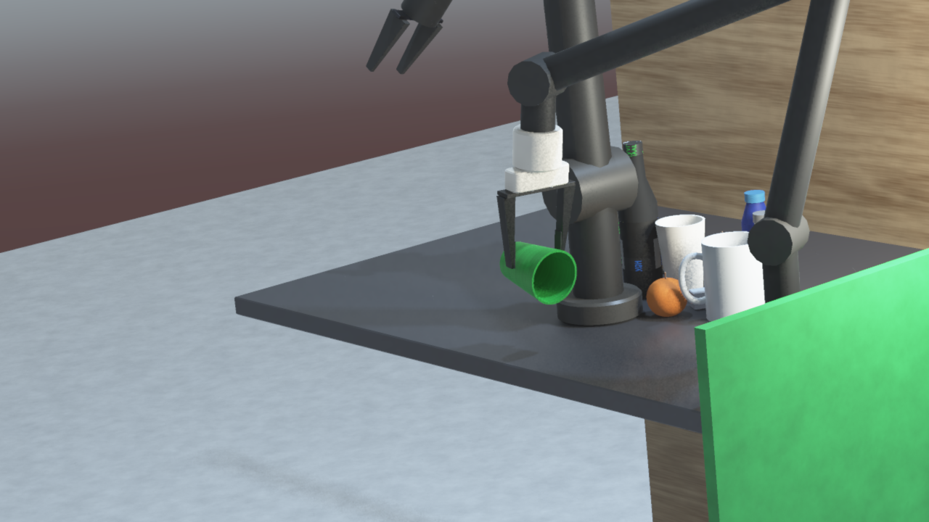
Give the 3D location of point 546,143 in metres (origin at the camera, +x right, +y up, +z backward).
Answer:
(0.113, 0.162, -3.503)

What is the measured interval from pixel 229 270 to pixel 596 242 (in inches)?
163.71

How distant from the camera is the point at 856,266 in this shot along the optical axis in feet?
12.812

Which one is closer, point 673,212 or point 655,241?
point 655,241

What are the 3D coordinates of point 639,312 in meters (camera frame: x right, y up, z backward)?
(0.257, -0.076, -3.742)

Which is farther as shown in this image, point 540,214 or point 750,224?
point 540,214

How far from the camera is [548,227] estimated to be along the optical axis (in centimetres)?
434.4

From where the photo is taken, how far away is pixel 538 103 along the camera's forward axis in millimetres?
3478

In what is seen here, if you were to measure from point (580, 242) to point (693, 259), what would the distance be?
0.547 ft

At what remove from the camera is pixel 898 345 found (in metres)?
3.462

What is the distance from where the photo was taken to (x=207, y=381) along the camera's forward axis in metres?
6.620

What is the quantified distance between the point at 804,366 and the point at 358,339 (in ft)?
2.561

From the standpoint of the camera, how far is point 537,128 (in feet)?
11.498

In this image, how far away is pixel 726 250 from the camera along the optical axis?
3.634 m

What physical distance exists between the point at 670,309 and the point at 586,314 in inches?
4.81

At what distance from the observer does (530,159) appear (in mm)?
3510

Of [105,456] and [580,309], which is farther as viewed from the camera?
[105,456]
